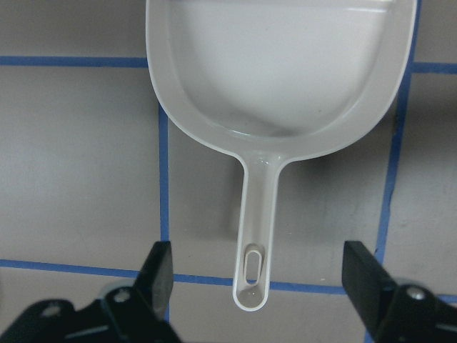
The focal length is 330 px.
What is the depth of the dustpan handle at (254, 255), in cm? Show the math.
Real size: about 12.7 cm
Edges: (251, 310), (262, 156)
Size in pixels = sqrt((262 - 251)^2 + (310 - 156)^2) = 154 px
Distance from the camera = focal length * real size / size in pixels = 330 * 12.7 / 154 = 27.2 cm
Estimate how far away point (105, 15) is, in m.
0.33
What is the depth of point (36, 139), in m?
0.37
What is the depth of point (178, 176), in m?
0.36
